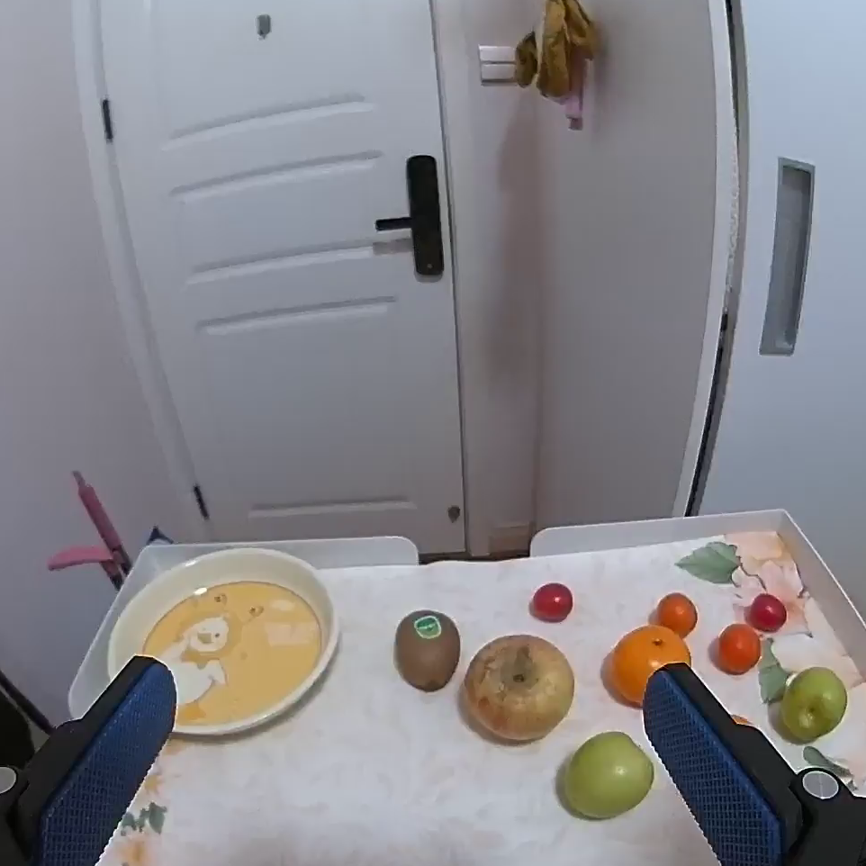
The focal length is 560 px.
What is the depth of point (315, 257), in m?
1.129
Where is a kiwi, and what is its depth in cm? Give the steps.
Pixel: (428, 643)
Edge pixels: (427, 610), (427, 690)
Size in the image = 690 - 610 = 80 px
Real size ≈ 6.0 cm
Depth = focal length × real size / size in the image = 560 × 6.0 / 80 = 42.0 cm
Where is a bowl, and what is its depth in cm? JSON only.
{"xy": [238, 630], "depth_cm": 44.8}
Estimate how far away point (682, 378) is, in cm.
50.6
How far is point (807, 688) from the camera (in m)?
0.300
